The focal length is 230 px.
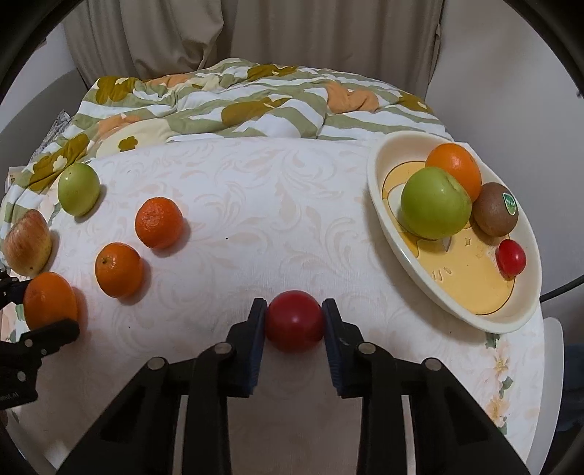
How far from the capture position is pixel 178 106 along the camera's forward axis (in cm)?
61.2

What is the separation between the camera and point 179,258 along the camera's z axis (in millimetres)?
142

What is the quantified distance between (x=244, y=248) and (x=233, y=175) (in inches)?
2.93

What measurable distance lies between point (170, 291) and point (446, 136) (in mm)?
854

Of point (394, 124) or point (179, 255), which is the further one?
point (394, 124)

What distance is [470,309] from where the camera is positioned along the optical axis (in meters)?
0.121

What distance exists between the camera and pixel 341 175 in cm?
18.7

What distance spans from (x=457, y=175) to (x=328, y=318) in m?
0.150

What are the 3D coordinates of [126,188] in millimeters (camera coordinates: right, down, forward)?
(-169, -62, 176)

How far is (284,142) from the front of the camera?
0.208 m

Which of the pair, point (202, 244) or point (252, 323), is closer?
point (252, 323)

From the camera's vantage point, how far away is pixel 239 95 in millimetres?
632

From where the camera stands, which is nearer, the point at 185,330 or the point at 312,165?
the point at 185,330

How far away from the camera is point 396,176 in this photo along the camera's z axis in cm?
18.0

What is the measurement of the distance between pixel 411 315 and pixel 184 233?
0.552ft

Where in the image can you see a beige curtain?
(292,33)

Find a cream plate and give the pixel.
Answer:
(507,322)

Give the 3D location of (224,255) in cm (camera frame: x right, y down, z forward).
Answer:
(-4.5, 0.4, 14.4)

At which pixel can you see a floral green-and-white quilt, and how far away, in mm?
(226, 106), 540 mm

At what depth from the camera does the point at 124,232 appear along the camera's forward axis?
15.1 centimetres

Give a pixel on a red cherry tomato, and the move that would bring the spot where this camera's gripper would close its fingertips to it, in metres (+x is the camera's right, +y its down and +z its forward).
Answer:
(295,320), offset (0.000, -0.003, -0.028)
